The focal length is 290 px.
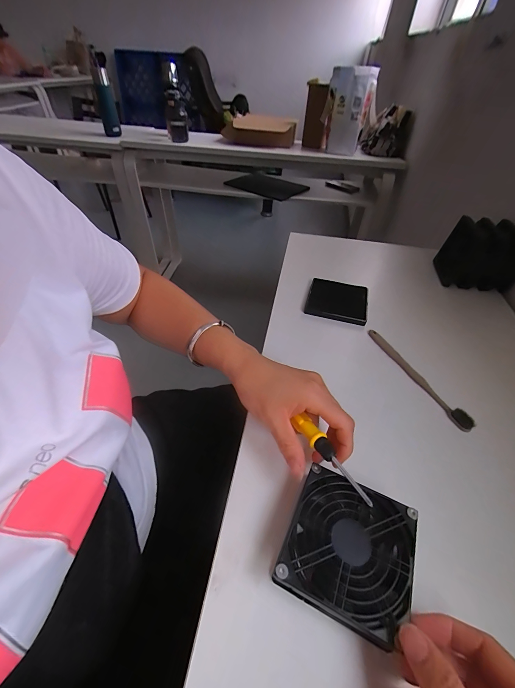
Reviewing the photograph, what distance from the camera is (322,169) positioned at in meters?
1.35

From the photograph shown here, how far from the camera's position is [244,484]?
28.5 cm

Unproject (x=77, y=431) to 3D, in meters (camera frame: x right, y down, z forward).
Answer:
(-0.140, 0.068, 0.229)

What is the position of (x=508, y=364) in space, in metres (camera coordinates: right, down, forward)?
(0.417, 0.034, 0.489)

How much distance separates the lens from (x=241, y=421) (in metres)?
0.64

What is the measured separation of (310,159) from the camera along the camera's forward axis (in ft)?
4.31

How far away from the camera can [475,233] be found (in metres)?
0.53

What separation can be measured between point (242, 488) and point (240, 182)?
4.749ft

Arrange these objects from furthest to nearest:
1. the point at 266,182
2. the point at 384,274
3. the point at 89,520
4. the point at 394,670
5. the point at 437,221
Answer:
the point at 266,182 > the point at 437,221 > the point at 384,274 > the point at 89,520 > the point at 394,670

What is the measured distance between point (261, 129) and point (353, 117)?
1.249 feet

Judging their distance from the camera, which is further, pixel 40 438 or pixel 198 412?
pixel 198 412

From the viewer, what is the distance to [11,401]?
20.0cm

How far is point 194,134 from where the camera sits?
1.33m

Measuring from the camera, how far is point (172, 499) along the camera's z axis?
1.709 ft

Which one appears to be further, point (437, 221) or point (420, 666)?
point (437, 221)

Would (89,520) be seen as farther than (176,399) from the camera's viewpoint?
No

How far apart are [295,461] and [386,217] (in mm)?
1492

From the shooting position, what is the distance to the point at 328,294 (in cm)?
51.7

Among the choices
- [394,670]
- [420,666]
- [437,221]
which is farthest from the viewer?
[437,221]

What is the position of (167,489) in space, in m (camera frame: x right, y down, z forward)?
(-0.163, 0.262, 0.533)

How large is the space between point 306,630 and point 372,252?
25.42 inches

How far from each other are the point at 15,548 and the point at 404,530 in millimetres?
275

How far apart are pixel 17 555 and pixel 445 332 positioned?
0.64 m
